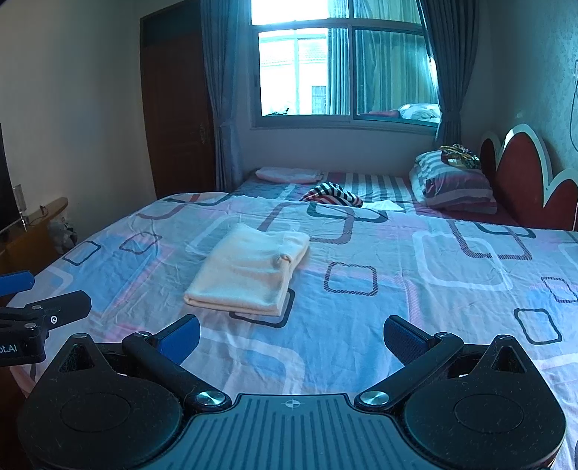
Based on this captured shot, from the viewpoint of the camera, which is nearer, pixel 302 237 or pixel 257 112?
pixel 302 237

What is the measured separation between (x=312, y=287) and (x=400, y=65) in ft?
7.546

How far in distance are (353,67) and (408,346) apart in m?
2.430

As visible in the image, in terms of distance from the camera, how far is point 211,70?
204.5 centimetres

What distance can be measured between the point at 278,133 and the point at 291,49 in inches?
32.31

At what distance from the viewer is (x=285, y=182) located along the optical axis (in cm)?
210.0

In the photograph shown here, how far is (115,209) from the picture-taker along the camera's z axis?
2428 millimetres

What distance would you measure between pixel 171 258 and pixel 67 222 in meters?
1.898

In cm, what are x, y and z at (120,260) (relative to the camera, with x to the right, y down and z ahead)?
(-42.9, 5.9, 61.8)

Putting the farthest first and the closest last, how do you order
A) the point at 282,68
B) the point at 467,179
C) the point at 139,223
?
the point at 282,68 → the point at 467,179 → the point at 139,223

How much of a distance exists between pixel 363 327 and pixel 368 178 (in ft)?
6.151

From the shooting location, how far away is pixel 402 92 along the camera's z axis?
205.7cm

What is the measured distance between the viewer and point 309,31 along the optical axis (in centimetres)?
196.7

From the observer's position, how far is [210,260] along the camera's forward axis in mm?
563

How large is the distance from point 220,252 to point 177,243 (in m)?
0.187

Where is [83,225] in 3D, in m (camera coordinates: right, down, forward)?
(-1.883, -0.113, 2.065)

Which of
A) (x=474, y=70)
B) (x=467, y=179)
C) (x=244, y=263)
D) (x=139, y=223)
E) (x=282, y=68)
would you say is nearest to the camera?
(x=244, y=263)

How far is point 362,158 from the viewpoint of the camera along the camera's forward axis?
224.5 cm

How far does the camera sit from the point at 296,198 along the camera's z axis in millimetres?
1795

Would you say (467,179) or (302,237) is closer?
(302,237)

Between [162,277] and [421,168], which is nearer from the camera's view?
[162,277]

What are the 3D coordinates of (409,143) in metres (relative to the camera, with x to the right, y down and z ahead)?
(0.993, -0.763, 2.083)

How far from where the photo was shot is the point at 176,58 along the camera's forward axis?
84.27 inches
